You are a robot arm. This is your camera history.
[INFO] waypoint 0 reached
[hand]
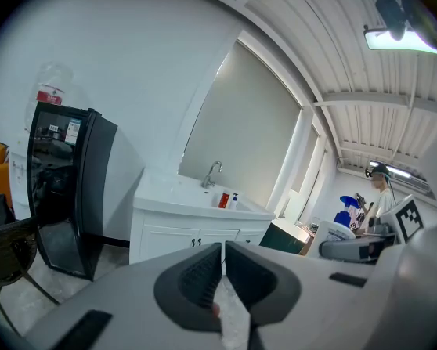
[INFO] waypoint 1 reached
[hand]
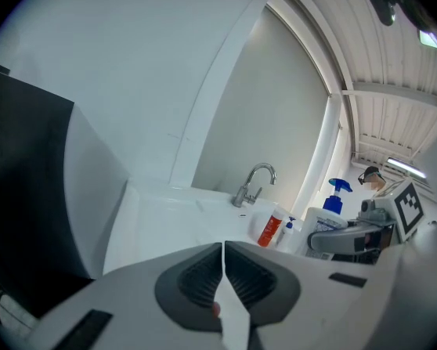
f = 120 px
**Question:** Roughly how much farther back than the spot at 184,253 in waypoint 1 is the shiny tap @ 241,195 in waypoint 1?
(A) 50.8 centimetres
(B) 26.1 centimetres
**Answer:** (A) 50.8 centimetres

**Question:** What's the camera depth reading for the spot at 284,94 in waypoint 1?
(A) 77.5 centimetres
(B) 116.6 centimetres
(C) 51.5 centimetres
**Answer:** (A) 77.5 centimetres

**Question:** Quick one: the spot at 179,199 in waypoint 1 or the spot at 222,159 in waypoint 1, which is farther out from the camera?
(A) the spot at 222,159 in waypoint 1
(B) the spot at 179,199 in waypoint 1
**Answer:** (A) the spot at 222,159 in waypoint 1

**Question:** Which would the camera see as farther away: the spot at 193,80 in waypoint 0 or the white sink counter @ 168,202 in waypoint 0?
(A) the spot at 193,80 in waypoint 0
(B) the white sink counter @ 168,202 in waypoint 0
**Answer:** (A) the spot at 193,80 in waypoint 0

